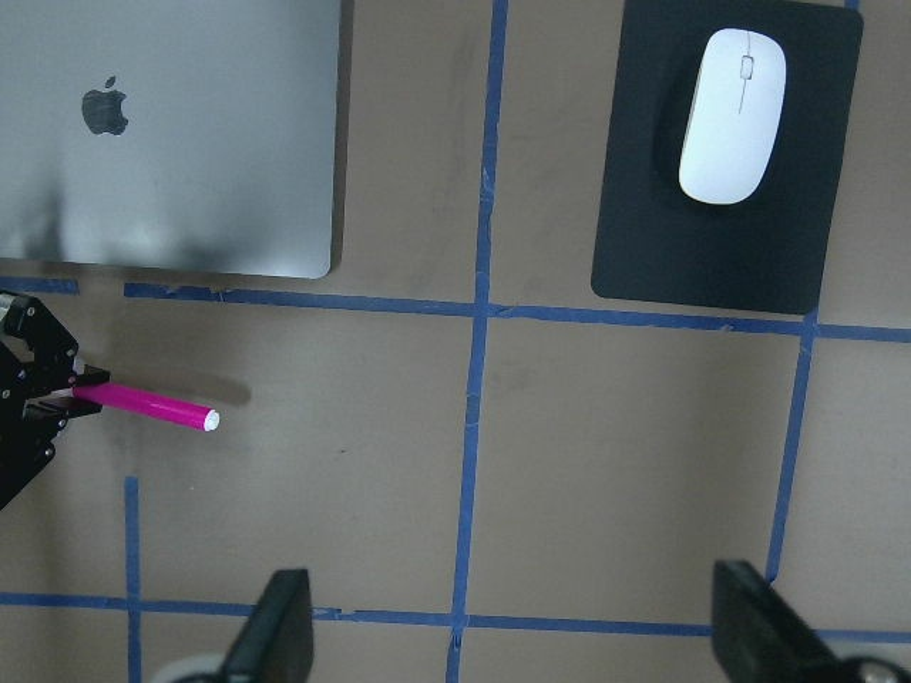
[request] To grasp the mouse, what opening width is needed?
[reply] 0.059m
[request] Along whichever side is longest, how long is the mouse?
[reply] 0.112m
